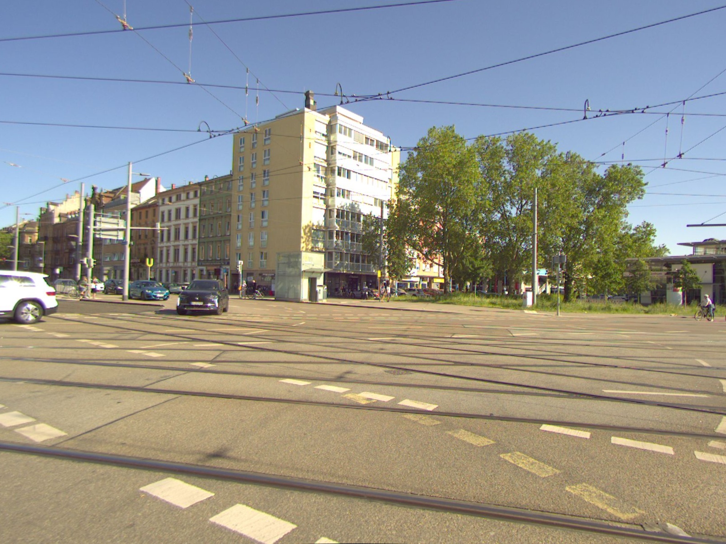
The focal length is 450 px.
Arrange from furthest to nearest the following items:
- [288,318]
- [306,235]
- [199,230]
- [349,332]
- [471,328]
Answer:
[199,230] > [306,235] > [288,318] > [471,328] > [349,332]

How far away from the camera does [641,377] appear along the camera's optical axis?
298 inches

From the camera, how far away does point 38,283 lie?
47.6ft

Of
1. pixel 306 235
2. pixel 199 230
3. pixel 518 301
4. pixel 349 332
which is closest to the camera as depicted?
pixel 349 332

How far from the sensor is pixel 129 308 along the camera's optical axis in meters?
20.6

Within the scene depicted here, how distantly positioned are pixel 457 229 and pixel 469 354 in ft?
165

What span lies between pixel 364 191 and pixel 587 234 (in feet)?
96.5

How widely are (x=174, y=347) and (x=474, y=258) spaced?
3630 cm

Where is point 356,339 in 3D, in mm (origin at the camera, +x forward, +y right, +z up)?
(11454, -164, -1660)

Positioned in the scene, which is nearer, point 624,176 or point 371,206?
point 624,176

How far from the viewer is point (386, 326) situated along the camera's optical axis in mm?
14887

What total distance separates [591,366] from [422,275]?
67746 mm

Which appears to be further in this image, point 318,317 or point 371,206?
point 371,206

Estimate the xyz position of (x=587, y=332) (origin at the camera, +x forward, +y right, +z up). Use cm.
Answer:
(1499, 749, -196)

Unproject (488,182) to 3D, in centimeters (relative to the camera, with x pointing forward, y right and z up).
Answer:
(5278, 1474, 1012)

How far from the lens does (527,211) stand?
48.8 meters

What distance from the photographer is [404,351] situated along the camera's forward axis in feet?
31.3

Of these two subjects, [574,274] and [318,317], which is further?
[574,274]

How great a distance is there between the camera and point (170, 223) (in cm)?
7726

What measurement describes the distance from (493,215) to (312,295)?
31.8 meters

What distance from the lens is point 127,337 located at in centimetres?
1062

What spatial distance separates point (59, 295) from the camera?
14.9 meters

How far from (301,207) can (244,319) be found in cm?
4074
